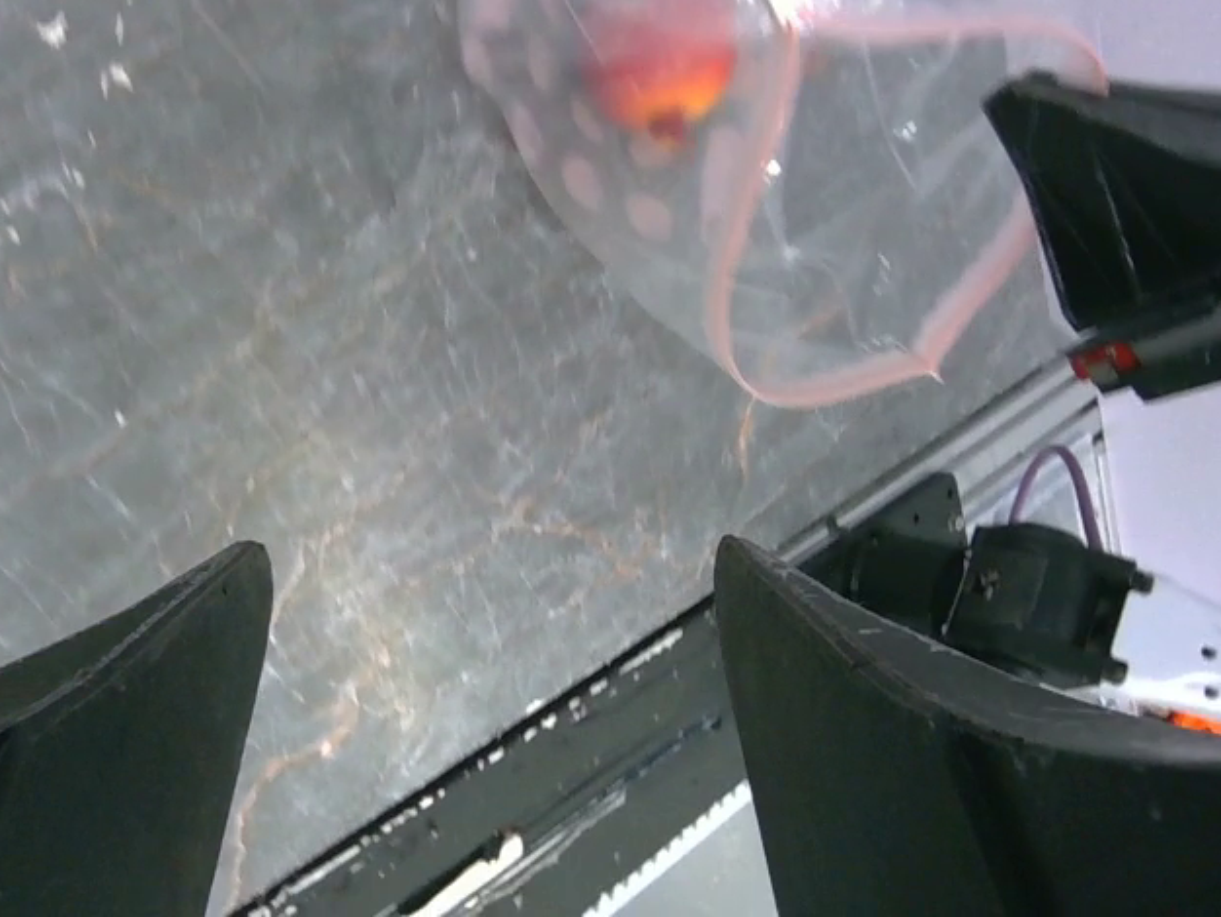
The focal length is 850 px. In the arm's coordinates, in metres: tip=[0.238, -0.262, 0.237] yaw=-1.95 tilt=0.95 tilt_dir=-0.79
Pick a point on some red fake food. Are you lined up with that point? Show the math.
Red fake food: pixel (656, 24)
Where the gripper would land, going straight down: (228, 481)
Error right in the picture ≈ 0.218 m
Error up in the picture ≈ 0.229 m
Picture right, in the arm's axes = (cos(yaw), sin(yaw)) = (cos(-1.95), sin(-1.95)) = (-0.370, -0.929)
Picture up, in the arm's axes = (-sin(yaw), cos(yaw)) = (0.929, -0.370)
Move = error right × picture right + error up × picture up = 0.218 × (-0.370, -0.929) + 0.229 × (0.929, -0.370) = (0.132, -0.287) m
Target = tip + move = (0.238, -0.262) + (0.132, -0.287) = (0.370, -0.549) m
Length of the move = √(0.132² + (-0.287)²) = 0.316 m
Lined up (within 0.02 m)? 0.316 ≥ 0.02, so no
